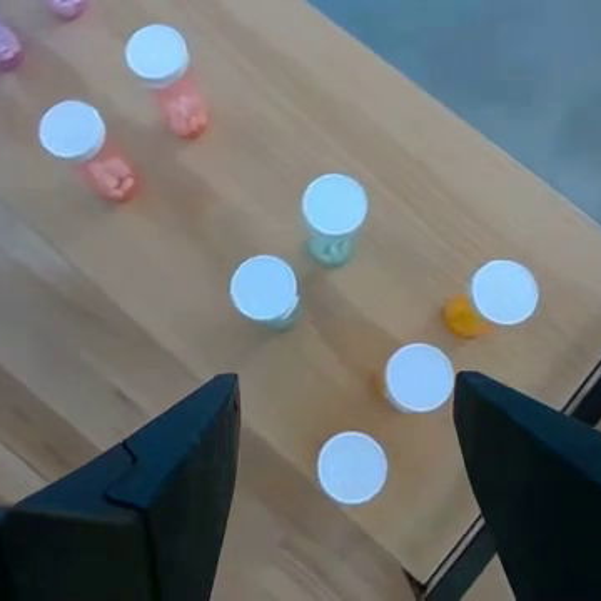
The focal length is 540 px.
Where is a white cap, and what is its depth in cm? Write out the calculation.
Location: (503, 281)
Opposite edges: (471, 292), (538, 292)
Span in pixels = 538 - 471 = 67 px
Actual span ~ 2.6 cm
Distance = focal length * actual span / span in pixels = 540 * 2.6 / 67 = 21.0 cm
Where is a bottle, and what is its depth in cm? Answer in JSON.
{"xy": [72, 124], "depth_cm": 22.9}
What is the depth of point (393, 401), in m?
0.211
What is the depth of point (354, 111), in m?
0.292
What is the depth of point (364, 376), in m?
0.270
